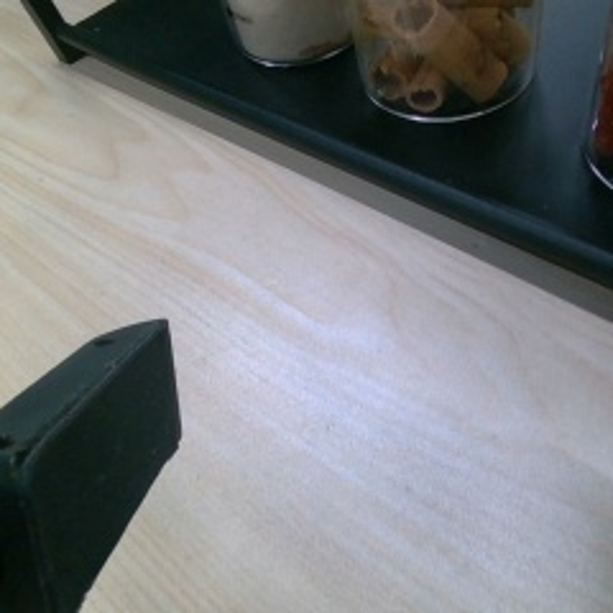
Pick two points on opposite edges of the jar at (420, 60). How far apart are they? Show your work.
Actual size: about 5.9 cm
Edges: (358, 60), (532, 60)
Apparent size = 532 - 358 = 174 px
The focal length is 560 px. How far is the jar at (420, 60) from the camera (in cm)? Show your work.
Distance from the camera = focal length * actual size / apparent size = 560 * 5.9 / 174 = 19.0 cm
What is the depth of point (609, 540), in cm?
11.7
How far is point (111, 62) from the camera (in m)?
0.24
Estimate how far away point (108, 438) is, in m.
0.07
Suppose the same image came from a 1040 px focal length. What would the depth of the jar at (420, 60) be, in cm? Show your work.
Distance from the camera = focal length * actual size / apparent size = 1040 * 5.9 / 174 = 35.3 cm
